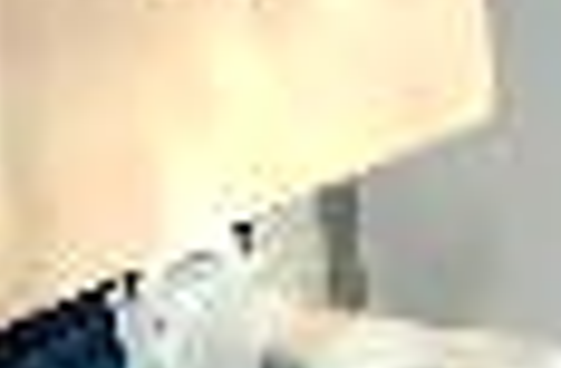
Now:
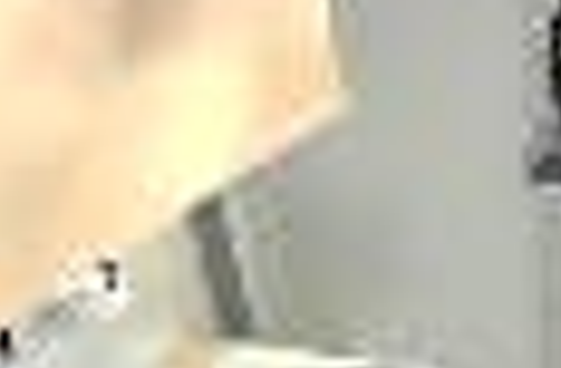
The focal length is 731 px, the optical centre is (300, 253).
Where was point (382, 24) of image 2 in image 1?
[531, 48]
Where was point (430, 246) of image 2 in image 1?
[558, 281]
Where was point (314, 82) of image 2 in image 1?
[466, 84]
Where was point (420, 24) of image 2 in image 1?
out of view
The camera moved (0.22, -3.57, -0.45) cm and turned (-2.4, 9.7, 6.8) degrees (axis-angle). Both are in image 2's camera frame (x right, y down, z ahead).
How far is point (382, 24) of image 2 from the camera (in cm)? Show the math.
In image 1: (531, 48)
Lens distortion: too large to triangulate
Depth by eye: about 116.3 cm
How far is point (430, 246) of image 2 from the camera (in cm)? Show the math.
In image 1: (558, 281)
Lens distortion: too large to triangulate
Depth by eye: about 131.9 cm
